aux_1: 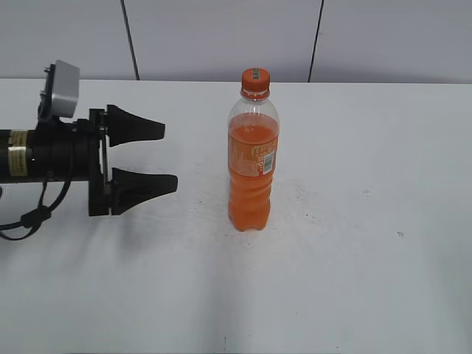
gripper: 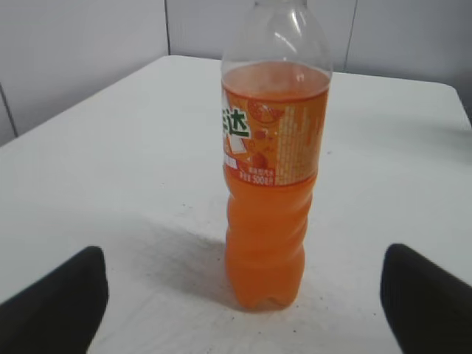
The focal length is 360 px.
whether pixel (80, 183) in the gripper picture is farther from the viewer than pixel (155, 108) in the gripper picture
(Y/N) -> N
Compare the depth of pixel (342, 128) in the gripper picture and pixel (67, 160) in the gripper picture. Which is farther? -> pixel (342, 128) in the gripper picture
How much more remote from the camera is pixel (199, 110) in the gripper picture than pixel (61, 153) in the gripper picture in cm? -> approximately 11 centimetres
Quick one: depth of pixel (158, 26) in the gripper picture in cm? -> approximately 76 centimetres
